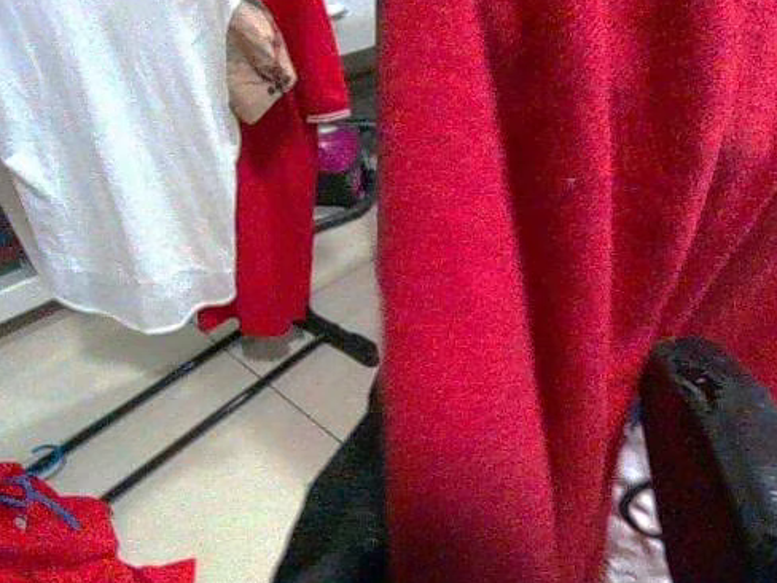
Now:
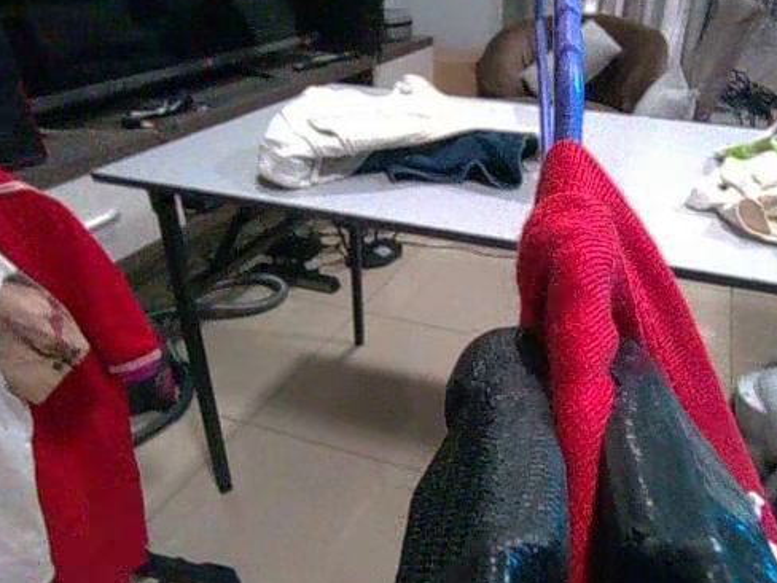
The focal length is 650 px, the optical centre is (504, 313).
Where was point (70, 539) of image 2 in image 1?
[253, 265]
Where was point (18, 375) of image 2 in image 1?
[240, 93]
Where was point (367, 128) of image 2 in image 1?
out of view
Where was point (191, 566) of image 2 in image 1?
[343, 333]
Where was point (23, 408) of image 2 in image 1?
[236, 130]
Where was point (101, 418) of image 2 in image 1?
[294, 164]
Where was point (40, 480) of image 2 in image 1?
[239, 204]
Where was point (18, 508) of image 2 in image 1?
[219, 220]
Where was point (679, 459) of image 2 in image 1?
on the gripper
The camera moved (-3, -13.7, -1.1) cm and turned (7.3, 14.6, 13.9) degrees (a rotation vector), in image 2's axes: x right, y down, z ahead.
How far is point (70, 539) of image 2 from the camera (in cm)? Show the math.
In image 1: (253, 265)
Lens distortion: small
Without the rotation = (253, 265) rotated by (-7.3, -14.6, -13.9) degrees = (42, 440)
Disparity in y = 440 - 539 = -99 px
Pixels from centre = 440 - 313 = 127 px
Depth = (focal length * move down - pixels from centre * move ahead) / disparity = (650 * (-13.7) - 127 * (-1.1)) / (-99) = (-8905 - (-139.7)) / (-99) = -8765.3 / (-99) = 88.5 cm
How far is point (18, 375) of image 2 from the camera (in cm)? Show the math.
In image 1: (240, 93)
Lens distortion: small
Without the rotation = (240, 93) rotated by (-7.3, -14.6, -13.9) degrees = (-11, 253)
Disparity in y = 253 - 375 = -122 px
Pixels from centre = 253 - 313 = -60 px
Depth = (focal length * move down - pixels from centre * move ahead) / disparity = (650 * (-13.7) - (-60) * (-1.1)) / (-122) = (-8905 - 66) / (-122) = -8971 / (-122) = 73.5 cm
